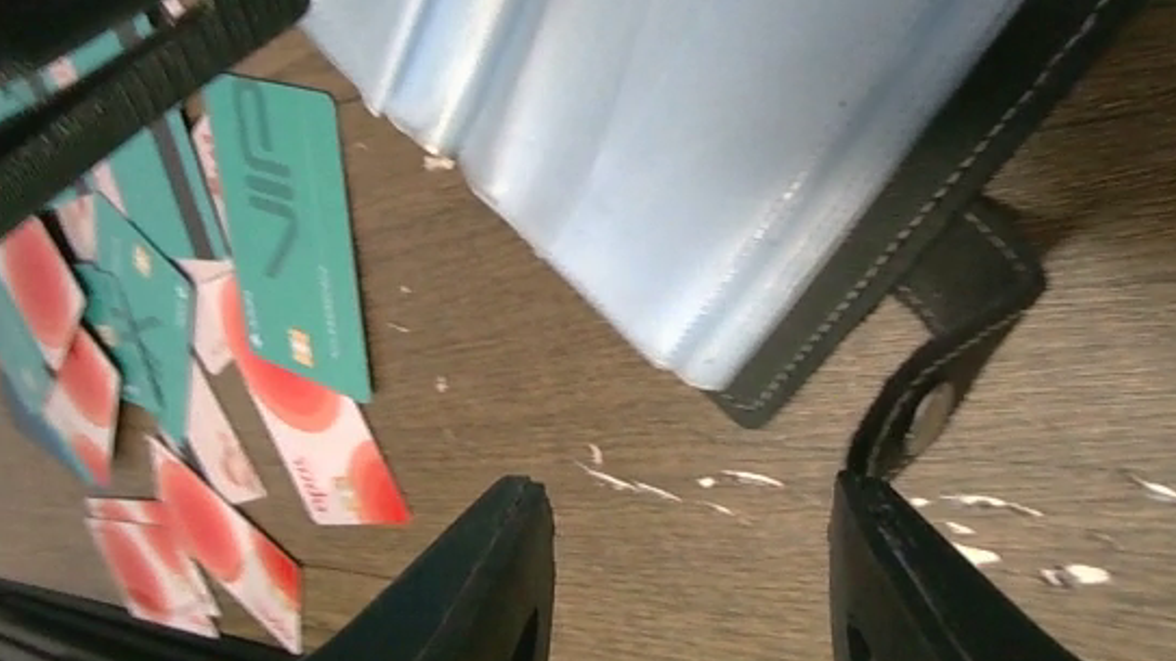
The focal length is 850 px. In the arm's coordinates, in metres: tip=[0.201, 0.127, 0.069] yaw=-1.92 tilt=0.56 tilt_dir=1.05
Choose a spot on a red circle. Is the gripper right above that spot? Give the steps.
Red circle: at (202, 529)
Where the gripper would land: (859, 344)
Gap right in the picture ~ -0.259 m
Gap up in the picture ~ -0.158 m
Picture right, in the arm's axes = (cos(yaw), sin(yaw)) = (cos(-1.92), sin(-1.92)) = (-0.342, -0.940)
Picture up, in the arm's axes = (-sin(yaw), cos(yaw)) = (0.940, -0.342)
Move = gap right * picture right + gap up * picture up = -0.259 * (-0.342, -0.940) + (-0.158) * (0.940, -0.342) = (-0.060, 0.297) m
Target = tip + move = (0.201, 0.127) + (-0.060, 0.297) = (0.141, 0.424) m
Length of the move = sqrt((-0.060)**2 + 0.297**2) = 0.303 m
Lined up (within 0.02 m)? 0.303 >= 0.02, so no
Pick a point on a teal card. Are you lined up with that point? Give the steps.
Teal card: at (276, 133)
Where the gripper would land: (859, 344)
Gap right in the picture ~ -0.160 m
Gap up in the picture ~ 0.013 m
Picture right, in the arm's axes = (cos(yaw), sin(yaw)) = (cos(-1.92), sin(-1.92)) = (-0.342, -0.940)
Picture up, in the arm's axes = (-sin(yaw), cos(yaw)) = (0.940, -0.342)
Move = gap right * picture right + gap up * picture up = -0.160 * (-0.342, -0.940) + 0.013 * (0.940, -0.342) = (0.067, 0.146) m
Target = tip + move = (0.201, 0.127) + (0.067, 0.146) = (0.268, 0.273) m
Length of the move = sqrt(0.067**2 + 0.146**2) = 0.161 m
Lined up (within 0.02 m)? 0.161 >= 0.02, so no
